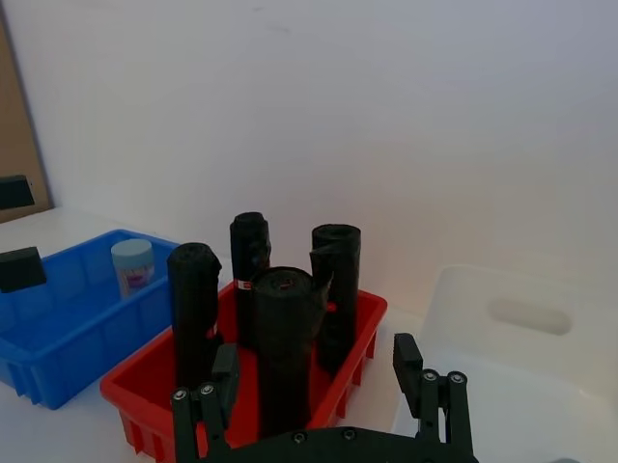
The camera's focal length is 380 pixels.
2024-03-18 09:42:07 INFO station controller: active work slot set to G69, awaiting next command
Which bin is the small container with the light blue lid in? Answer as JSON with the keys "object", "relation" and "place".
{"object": "small container with a light blue lid", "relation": "in", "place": "blue bin"}
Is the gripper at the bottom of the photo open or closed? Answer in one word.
Open
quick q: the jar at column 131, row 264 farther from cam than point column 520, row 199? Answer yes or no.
yes
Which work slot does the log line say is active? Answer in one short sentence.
The active work slot is G69.
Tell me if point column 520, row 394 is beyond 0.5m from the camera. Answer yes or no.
no
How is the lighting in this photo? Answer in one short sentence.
The lighting is rather dim, and the dark objects show little detail.
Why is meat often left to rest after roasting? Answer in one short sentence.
Resting helps the meat hold on to its juices when it is cut.
